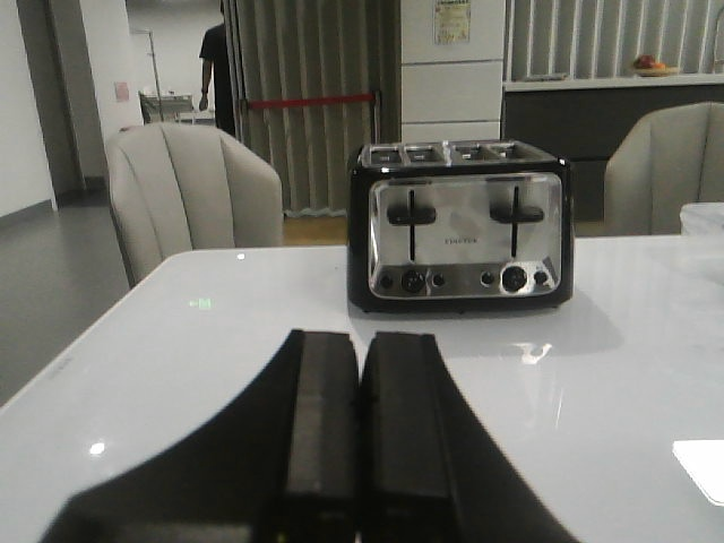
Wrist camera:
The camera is 10.5 in above the table.
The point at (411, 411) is 8.5 in above the table.
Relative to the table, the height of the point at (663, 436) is 0.0 in.
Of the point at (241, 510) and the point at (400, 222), the point at (400, 222) is lower.
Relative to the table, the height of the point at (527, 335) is 0.0 in.
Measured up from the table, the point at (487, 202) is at 5.4 in.
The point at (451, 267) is 2.4 in above the table.
